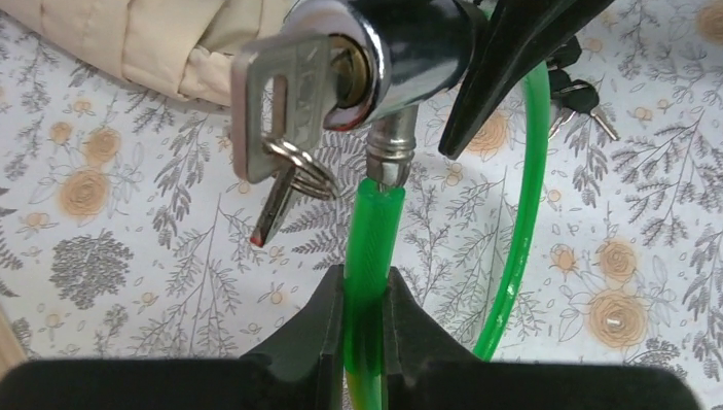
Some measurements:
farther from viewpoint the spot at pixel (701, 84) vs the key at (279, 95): spot at pixel (701, 84)
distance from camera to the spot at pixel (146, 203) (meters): 0.35
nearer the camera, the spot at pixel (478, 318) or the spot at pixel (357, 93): spot at pixel (357, 93)
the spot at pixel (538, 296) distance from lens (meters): 0.31
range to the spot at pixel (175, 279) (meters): 0.33
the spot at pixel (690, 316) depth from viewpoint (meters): 0.30
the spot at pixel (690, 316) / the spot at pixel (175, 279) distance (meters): 0.37
